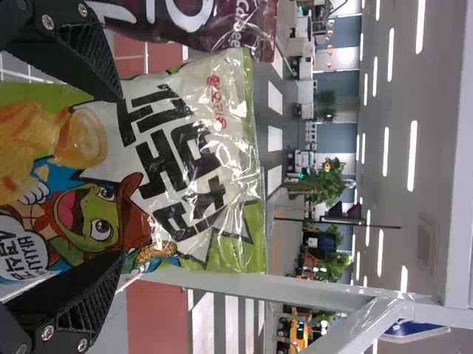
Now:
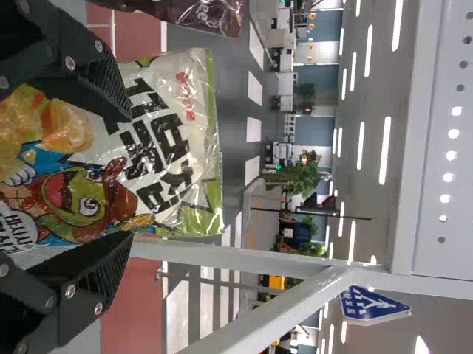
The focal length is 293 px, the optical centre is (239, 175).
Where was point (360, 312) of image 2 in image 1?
[394, 328]
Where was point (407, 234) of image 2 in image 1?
[461, 264]
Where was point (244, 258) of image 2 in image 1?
[282, 287]
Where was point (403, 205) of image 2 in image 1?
[455, 233]
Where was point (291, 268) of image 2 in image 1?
[335, 298]
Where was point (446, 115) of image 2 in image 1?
out of view
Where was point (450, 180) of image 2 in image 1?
out of view
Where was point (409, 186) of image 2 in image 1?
[460, 212]
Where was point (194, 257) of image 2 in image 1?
[230, 284]
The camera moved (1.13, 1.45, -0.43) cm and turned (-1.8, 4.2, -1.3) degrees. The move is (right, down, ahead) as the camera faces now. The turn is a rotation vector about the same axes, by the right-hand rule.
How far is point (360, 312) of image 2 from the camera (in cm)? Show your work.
Match in image 1: (394, 328)
Lens distortion: small
With the camera's turn undone = (394, 328) rotated by (1.8, -4.2, 1.3) degrees = (362, 315)
Shift in y = 315 - 312 = 3 px, too small to triangulate
Depth ≈ 202.4 cm
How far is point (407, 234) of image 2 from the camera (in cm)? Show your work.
Match in image 1: (461, 264)
Lens distortion: small
With the camera's turn undone = (461, 264) rotated by (1.8, -4.2, 1.3) degrees = (425, 254)
Shift in y = 254 - 234 = 20 px
Pixels from centre = 254 - 175 = 79 px
Depth = (focal length × move down - pixels from centre × move ahead) / shift = (293 × 1.45 - 79 × (-0.43)) / 20 = (424.85 - (-33.97)) / 20 = 458.82 / 20 = 22.9 cm
